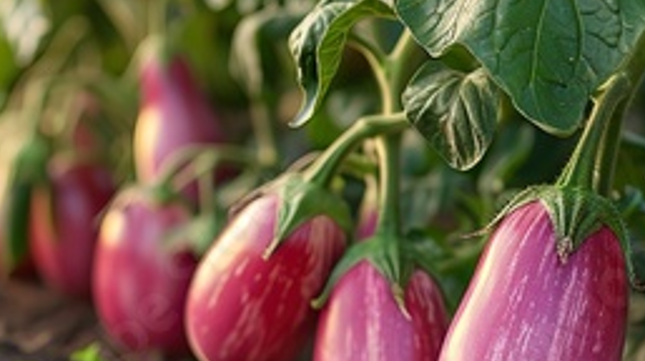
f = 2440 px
Please give distance of the plant stem at (x=598, y=141) from the pink striped eggplant at (x=533, y=354). ~10.2 cm
distance the green leaf at (x=332, y=31) and the green calyx at (x=573, y=219) ~14.8 cm
Camera distance of the pink striped eggplant at (x=533, y=354)? ~106.3 cm
